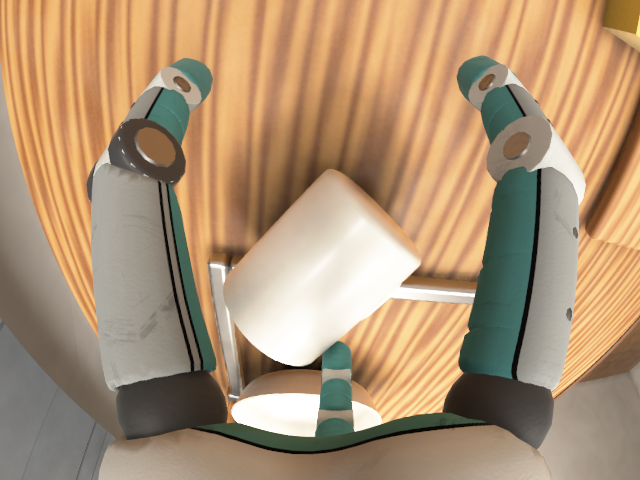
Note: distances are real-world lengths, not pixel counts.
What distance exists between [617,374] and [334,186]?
4.620 metres

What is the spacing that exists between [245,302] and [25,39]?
0.262 m

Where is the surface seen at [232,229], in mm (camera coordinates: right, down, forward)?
(-66, -8, 236)

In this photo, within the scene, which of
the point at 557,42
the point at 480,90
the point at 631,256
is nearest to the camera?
the point at 480,90

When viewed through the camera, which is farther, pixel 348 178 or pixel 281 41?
pixel 348 178

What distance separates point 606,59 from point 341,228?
0.739ft

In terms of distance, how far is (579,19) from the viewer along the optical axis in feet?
0.400

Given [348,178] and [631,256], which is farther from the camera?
[631,256]

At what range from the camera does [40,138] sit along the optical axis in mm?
185

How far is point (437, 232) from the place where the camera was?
23.1 cm

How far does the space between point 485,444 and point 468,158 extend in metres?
0.199

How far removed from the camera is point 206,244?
0.246 meters

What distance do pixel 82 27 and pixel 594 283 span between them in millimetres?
516

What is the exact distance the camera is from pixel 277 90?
0.173m

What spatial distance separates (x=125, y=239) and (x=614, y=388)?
4.489 metres

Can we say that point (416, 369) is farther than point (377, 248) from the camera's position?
Yes

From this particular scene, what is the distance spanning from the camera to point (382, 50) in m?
0.156

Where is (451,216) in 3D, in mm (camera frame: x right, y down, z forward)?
(97, -17, 221)

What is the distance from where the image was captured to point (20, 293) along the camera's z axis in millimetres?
666

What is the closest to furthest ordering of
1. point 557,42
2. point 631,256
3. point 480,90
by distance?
point 480,90
point 557,42
point 631,256

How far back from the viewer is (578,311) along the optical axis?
0.291 metres

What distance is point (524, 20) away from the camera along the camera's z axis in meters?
0.132

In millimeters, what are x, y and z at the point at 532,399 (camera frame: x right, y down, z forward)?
(30, 22, 34)
